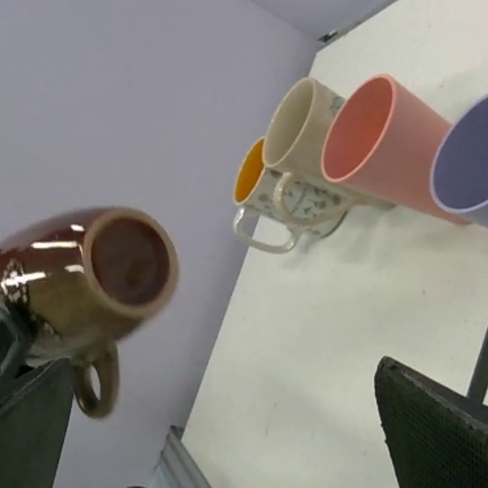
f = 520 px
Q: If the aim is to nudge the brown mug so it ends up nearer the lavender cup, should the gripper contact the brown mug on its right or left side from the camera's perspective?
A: left
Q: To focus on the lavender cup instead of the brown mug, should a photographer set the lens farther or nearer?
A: farther
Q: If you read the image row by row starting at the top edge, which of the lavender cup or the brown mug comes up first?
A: the lavender cup
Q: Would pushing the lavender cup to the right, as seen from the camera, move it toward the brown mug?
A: no
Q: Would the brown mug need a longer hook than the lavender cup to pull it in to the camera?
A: no
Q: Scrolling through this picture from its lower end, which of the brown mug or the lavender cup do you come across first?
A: the brown mug
